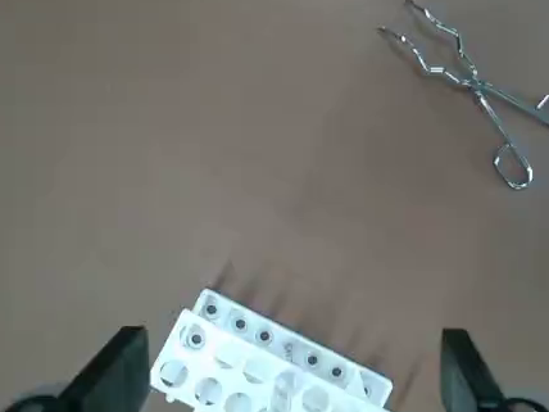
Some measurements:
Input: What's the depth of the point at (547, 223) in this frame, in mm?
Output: 507 millimetres.
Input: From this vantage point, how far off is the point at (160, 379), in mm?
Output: 436 millimetres.
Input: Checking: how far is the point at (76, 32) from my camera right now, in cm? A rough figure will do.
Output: 52 centimetres.
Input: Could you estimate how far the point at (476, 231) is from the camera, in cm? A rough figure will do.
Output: 51 centimetres.
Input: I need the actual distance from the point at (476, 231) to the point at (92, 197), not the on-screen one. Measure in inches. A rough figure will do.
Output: 16 inches.
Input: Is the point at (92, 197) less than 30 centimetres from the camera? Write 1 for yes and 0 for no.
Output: 0
